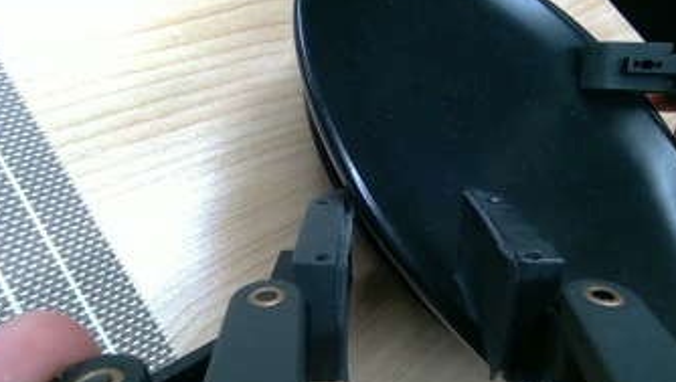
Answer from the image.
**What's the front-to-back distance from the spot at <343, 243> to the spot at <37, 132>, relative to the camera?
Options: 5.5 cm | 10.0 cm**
5.5 cm

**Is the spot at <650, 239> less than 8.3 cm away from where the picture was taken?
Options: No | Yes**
No

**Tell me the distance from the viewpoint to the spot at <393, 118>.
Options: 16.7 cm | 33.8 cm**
16.7 cm

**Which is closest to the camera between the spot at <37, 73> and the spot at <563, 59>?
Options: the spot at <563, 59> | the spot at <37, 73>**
the spot at <37, 73>

